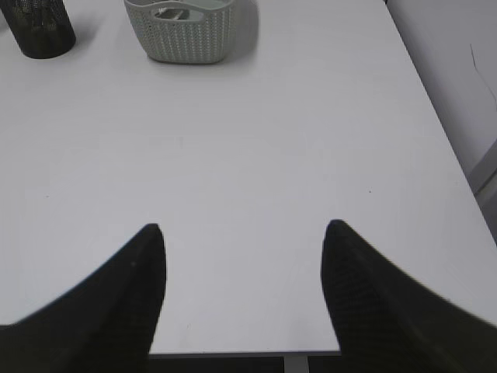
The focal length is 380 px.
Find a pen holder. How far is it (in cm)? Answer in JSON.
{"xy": [40, 26], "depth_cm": 50.6}
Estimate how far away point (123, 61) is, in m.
0.529
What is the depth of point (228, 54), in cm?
54.0
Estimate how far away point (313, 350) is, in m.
0.306
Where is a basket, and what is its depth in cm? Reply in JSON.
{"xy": [189, 31], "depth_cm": 47.8}
